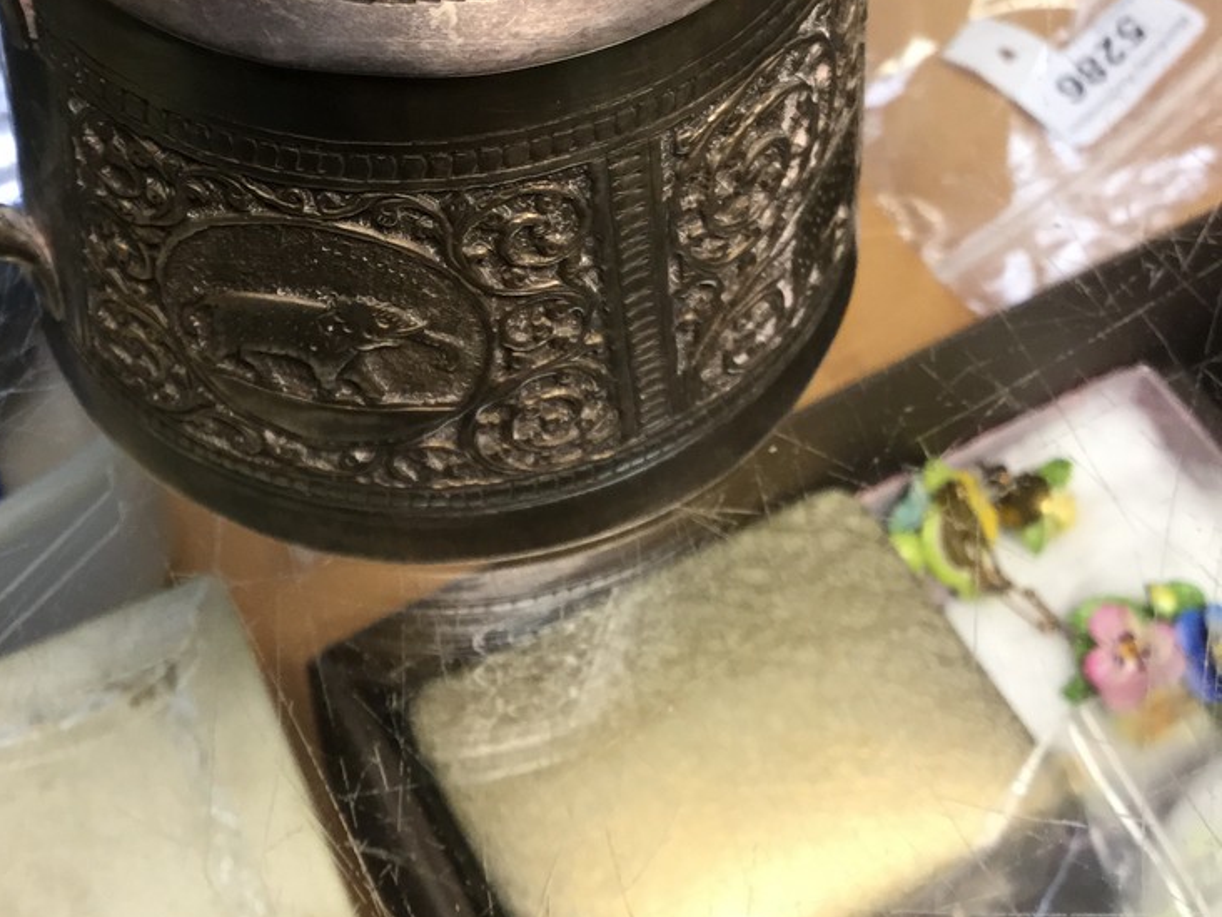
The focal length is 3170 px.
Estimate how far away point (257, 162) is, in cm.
30.1
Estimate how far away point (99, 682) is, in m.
0.384
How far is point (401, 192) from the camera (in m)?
0.299
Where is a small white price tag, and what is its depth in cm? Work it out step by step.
Position in the image: (1082, 62)
Opposite edges: (952, 64), (1202, 30)
Span in the image = sqrt((1202 - 952)^2 + (64 - 30)^2) = 252 px
Real span ≈ 3.7 cm
Distance from the camera = focal length * real span / span in the image = 3170 * 3.7 / 252 = 46.5 cm
